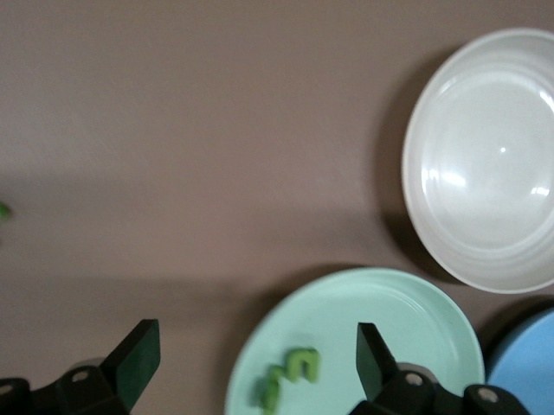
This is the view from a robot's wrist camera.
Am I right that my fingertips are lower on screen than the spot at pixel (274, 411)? No.
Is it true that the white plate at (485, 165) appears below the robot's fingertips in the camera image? No.
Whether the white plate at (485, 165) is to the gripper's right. Yes.
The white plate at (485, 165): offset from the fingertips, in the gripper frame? Right 17.1 centimeters, up 8.9 centimeters, forward 10.6 centimeters.
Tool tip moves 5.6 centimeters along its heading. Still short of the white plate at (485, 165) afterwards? Yes.
